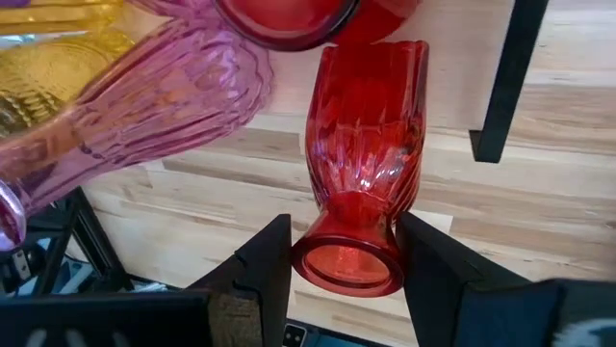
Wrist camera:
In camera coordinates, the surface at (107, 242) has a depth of 66.6 cm.
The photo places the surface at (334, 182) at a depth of 9.8 cm.
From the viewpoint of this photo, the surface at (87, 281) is 68.5 cm away.
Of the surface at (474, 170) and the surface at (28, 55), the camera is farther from the surface at (474, 170).
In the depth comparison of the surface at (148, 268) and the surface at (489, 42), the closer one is the surface at (489, 42).
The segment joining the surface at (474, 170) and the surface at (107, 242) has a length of 71.6 cm.
